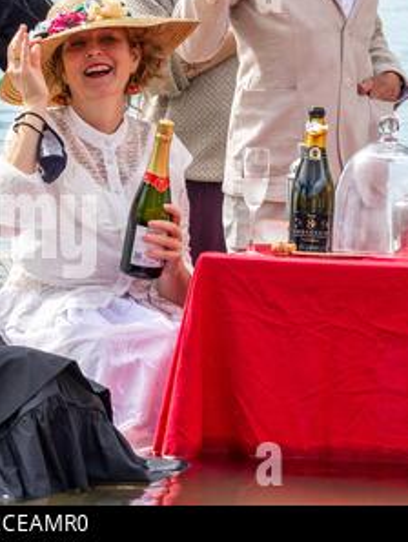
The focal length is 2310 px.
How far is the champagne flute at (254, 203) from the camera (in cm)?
523.8
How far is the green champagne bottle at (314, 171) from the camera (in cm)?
514.5
